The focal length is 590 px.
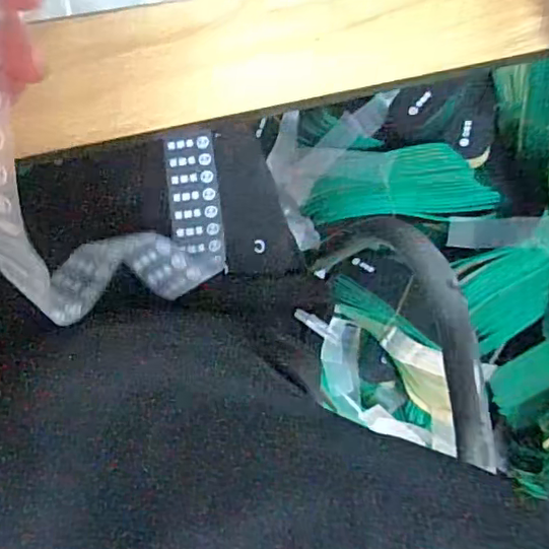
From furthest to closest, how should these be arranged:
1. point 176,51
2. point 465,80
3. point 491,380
1. point 491,380
2. point 465,80
3. point 176,51

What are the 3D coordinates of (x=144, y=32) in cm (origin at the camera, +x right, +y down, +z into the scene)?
(-7.0, -12.9, 29.4)

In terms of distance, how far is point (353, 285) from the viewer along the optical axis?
3.175ft

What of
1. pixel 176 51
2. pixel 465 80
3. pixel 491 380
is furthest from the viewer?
pixel 491 380

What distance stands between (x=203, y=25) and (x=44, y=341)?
211mm

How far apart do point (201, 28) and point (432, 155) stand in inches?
26.07

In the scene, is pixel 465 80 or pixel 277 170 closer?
pixel 465 80

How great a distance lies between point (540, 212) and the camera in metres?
0.872

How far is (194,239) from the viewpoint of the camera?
495 millimetres

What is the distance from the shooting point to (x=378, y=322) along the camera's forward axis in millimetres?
961

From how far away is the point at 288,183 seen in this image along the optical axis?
98.6cm

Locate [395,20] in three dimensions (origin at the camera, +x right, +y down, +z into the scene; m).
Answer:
(0.064, -0.146, 0.342)

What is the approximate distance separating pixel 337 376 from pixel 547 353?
1.002ft

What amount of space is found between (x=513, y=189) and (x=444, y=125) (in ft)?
0.420

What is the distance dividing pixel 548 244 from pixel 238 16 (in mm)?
675

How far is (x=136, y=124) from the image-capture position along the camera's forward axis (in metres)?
0.297

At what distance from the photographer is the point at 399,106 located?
89.4 centimetres

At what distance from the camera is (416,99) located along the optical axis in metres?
0.881

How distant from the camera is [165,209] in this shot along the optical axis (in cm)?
50.1

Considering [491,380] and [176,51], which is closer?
[176,51]

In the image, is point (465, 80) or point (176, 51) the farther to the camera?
point (465, 80)

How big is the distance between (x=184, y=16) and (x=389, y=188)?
0.660 metres

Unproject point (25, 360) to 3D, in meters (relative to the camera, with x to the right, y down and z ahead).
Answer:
(-0.154, 0.051, 0.343)
